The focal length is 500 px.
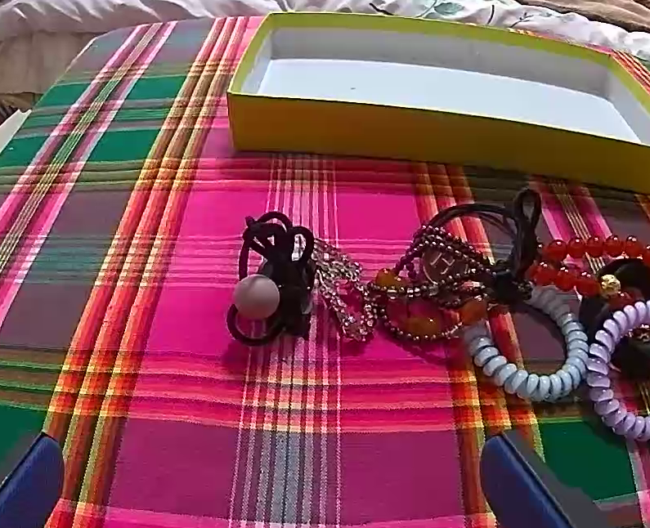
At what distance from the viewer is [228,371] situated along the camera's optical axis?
6.70 inches

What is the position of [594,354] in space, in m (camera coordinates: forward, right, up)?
(0.161, 0.098, -0.031)

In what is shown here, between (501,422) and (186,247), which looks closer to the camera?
(501,422)

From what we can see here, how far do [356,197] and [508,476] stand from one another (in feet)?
0.546

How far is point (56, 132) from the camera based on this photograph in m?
0.284

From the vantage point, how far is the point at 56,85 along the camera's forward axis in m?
0.338

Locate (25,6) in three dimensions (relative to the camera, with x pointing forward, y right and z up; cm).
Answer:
(59.8, -44.6, 40.6)

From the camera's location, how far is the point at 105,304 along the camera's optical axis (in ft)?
0.617

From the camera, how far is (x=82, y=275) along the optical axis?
0.651ft

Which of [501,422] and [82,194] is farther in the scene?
[82,194]

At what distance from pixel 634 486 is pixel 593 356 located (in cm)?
5.1

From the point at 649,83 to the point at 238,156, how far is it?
1.354 feet

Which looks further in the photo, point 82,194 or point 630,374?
point 82,194

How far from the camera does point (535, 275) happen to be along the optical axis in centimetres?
19.3

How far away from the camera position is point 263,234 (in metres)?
0.169

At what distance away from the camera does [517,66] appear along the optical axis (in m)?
0.355

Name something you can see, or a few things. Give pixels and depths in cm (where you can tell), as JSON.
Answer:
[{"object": "plaid tablecloth", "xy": [281, 493], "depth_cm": 14.0}, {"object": "grey bead", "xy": [269, 288], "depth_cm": 16.7}, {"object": "beaded bracelet", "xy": [432, 280]}]

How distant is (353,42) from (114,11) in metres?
0.473
